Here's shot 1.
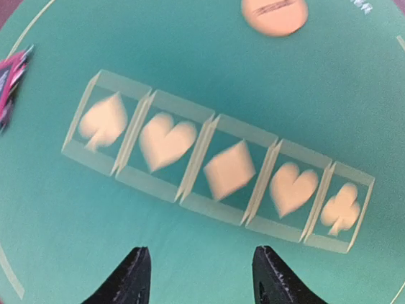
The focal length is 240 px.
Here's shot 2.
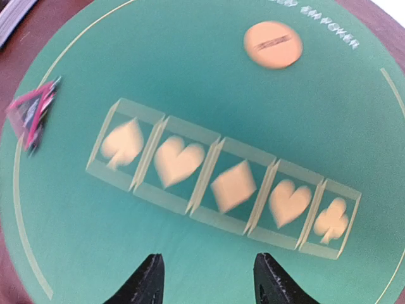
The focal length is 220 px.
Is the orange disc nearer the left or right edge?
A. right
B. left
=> A. right
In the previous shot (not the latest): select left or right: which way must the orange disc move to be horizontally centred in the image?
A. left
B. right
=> A. left
